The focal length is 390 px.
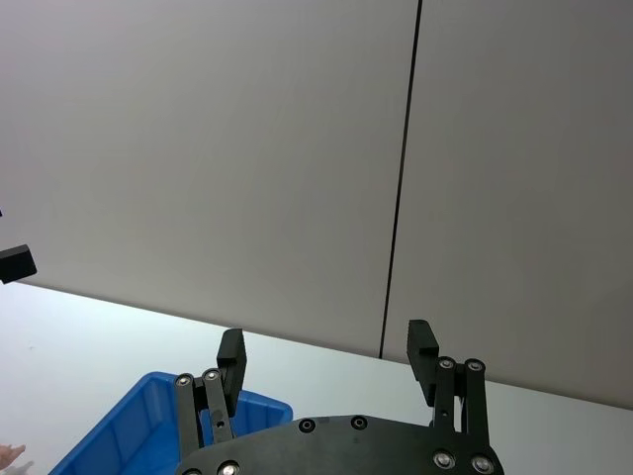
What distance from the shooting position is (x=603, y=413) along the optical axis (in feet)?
1.60

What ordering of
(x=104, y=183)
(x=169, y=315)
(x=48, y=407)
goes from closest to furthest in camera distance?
1. (x=48, y=407)
2. (x=104, y=183)
3. (x=169, y=315)

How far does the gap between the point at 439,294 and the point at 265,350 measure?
0.26 meters

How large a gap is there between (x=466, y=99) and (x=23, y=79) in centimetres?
62.3

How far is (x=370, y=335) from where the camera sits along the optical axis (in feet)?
1.88

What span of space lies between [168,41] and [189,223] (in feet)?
0.81

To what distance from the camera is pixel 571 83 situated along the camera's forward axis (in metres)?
0.39

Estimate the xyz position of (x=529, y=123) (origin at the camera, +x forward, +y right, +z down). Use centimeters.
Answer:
(41.1, 22.9, -12.2)

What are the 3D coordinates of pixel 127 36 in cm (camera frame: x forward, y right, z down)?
(50.7, -24.6, -26.5)

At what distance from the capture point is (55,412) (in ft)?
1.56

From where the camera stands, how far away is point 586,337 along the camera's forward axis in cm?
47.7

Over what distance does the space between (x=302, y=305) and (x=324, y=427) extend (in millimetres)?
476

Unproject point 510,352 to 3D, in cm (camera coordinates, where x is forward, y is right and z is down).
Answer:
(51.6, 26.2, 15.3)

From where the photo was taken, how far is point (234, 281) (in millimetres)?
604

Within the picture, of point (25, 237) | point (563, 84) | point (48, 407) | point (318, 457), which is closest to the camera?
point (318, 457)

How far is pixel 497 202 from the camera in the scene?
1.476 ft

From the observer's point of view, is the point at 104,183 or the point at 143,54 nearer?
the point at 143,54

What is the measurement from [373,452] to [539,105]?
41.8 cm

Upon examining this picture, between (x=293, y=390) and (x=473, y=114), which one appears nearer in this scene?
(x=473, y=114)

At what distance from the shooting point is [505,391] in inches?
20.41

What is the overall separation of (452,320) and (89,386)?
0.49 m

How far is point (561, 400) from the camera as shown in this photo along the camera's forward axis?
50.5cm
